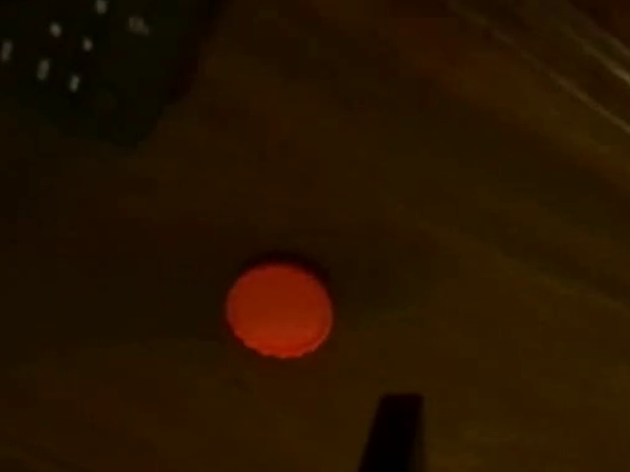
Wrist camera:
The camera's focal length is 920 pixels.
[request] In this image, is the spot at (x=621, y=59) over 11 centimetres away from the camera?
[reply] yes
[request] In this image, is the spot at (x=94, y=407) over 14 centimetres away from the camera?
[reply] yes
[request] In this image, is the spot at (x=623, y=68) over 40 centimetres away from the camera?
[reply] no
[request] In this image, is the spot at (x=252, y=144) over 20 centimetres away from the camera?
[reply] yes
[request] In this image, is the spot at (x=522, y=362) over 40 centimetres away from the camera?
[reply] no
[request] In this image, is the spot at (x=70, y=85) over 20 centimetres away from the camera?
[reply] yes
